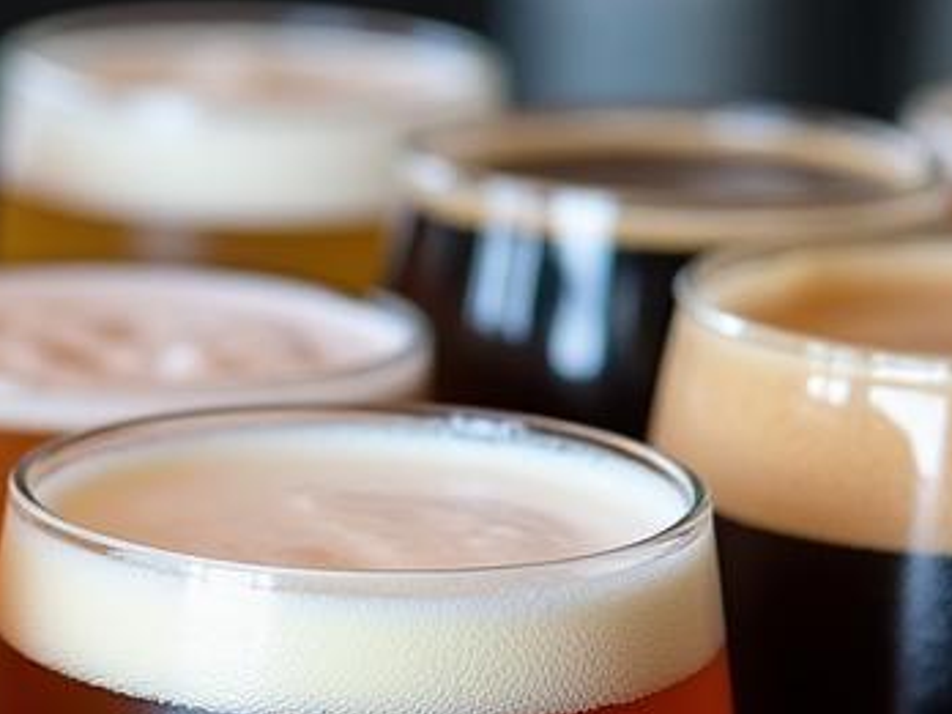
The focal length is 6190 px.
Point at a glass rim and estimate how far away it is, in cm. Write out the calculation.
Location: (359, 419)
Opposite edges: (6, 488), (712, 504)
Span in pixels = sqrt((712 - 6)**2 + (504 - 488)**2) = 706 px
True span ~ 7.2 cm
Distance from the camera = focal length * true span / span in pixels = 6190 * 7.2 / 706 = 63.1 cm
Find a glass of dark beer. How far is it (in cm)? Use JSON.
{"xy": [581, 351], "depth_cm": 79.3}
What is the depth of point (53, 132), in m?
0.906
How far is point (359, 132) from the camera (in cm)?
88.8
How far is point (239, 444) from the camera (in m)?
0.661
